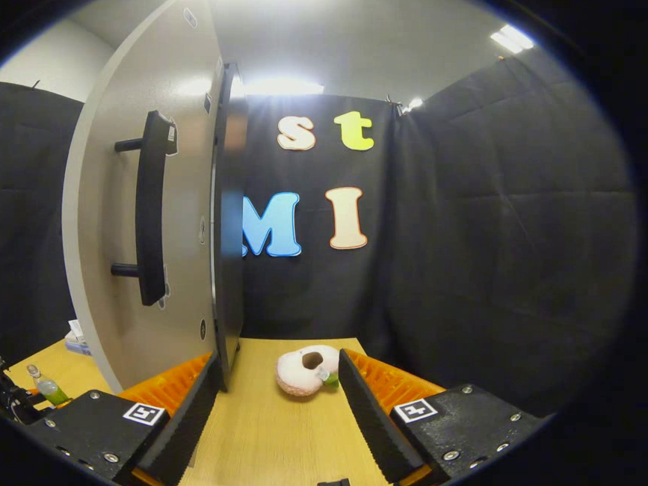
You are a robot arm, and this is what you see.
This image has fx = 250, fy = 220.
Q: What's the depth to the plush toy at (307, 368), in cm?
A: The depth is 51.5 cm.
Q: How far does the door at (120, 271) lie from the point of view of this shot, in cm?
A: That's 11.9 cm.
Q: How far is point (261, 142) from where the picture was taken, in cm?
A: 95.6 cm or so.
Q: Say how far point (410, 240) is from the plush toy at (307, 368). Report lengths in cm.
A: Around 67.3 cm.
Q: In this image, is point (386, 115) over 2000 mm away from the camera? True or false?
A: False
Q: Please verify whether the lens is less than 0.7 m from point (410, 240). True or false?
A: False
